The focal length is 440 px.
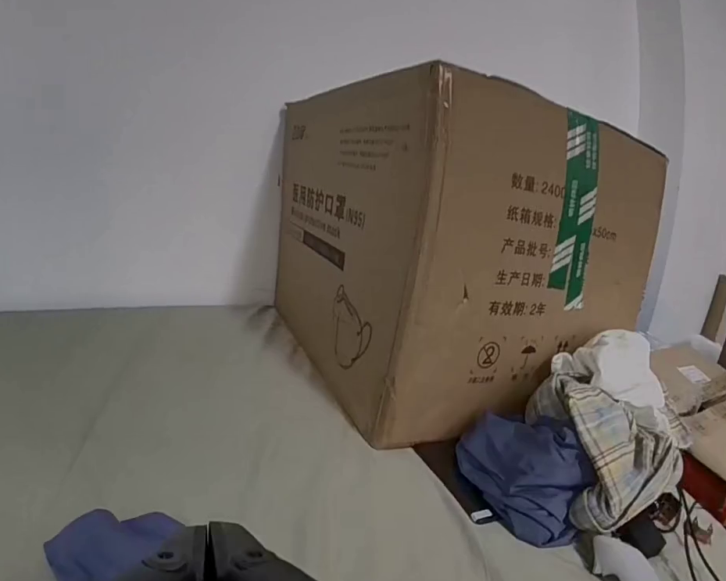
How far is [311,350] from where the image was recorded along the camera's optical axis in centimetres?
85.2

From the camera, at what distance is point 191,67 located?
2.883 feet

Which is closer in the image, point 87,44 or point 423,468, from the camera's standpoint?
point 423,468

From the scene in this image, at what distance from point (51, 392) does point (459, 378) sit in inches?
23.87

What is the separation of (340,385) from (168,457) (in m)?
0.31

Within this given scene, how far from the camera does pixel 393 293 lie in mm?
580

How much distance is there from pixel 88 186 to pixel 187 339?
0.43 m

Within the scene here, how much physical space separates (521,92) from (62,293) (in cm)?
100.8

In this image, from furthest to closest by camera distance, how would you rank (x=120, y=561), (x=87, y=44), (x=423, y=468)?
1. (x=87, y=44)
2. (x=423, y=468)
3. (x=120, y=561)

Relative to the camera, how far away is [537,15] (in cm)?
123.9

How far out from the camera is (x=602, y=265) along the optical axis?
674mm

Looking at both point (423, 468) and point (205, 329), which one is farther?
point (205, 329)

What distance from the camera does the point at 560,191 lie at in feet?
1.94

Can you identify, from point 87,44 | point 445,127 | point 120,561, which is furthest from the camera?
point 87,44

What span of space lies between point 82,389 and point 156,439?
0.19m

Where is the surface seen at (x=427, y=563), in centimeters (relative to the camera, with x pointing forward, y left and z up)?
(40.7, -8.5, -27.3)

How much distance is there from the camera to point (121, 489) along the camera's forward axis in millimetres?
403

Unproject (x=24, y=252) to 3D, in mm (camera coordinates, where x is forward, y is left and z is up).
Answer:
(811, 763, 109)

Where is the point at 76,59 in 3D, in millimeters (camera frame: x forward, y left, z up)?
(756, 579, 538)

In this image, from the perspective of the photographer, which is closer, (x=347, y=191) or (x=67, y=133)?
(x=347, y=191)

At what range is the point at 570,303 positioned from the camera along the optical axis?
0.66m

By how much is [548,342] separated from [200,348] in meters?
0.61

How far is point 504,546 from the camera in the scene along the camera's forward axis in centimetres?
44.7
